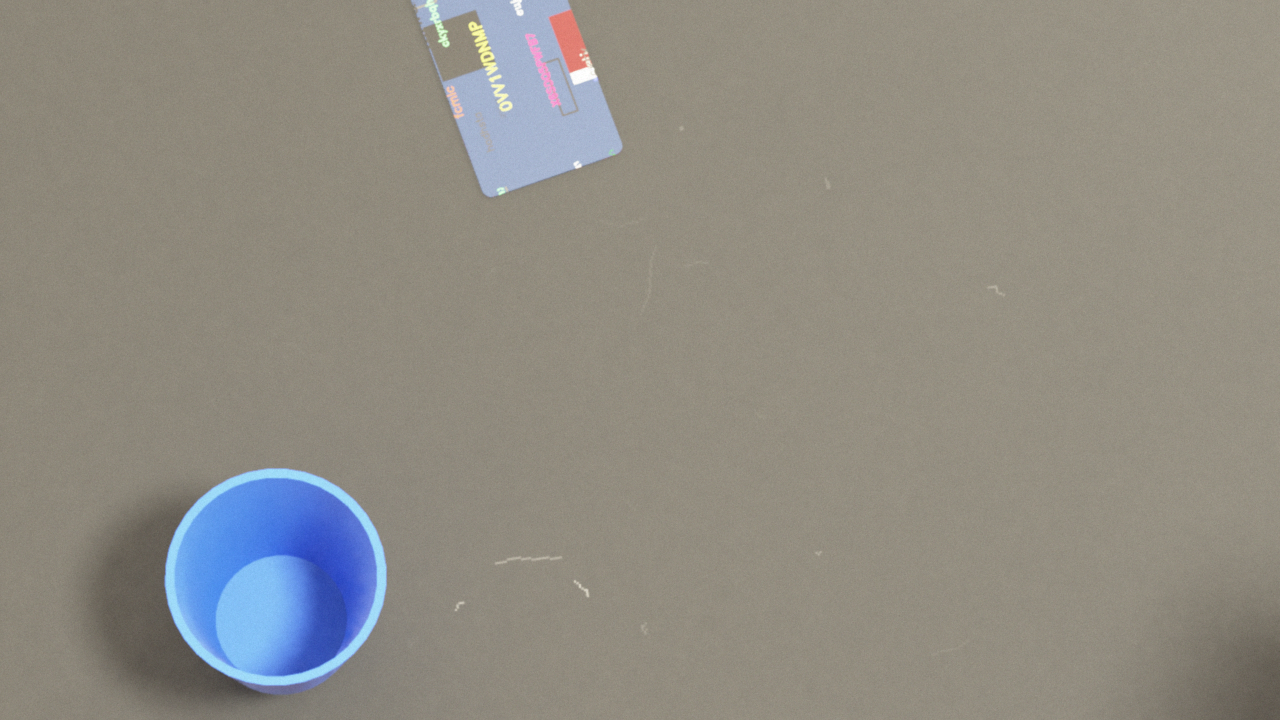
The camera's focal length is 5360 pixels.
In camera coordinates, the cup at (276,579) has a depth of 6 ft.
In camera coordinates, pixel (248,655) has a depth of 6 ft.
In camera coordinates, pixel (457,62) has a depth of 6 ft.
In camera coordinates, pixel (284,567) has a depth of 6 ft.
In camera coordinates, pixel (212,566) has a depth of 6 ft.
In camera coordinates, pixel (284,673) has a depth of 6 ft.
